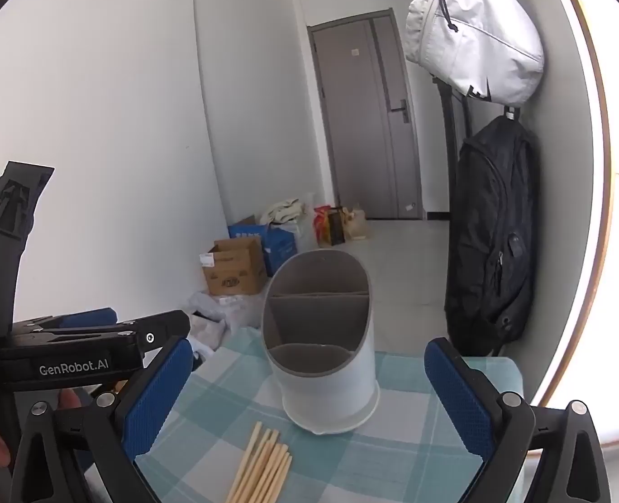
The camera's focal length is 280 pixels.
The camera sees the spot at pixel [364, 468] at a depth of 0.208 meters.
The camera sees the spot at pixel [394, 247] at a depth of 1.853 meters.
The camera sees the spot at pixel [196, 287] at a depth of 1.272 meters.
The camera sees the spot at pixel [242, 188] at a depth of 1.610 meters.
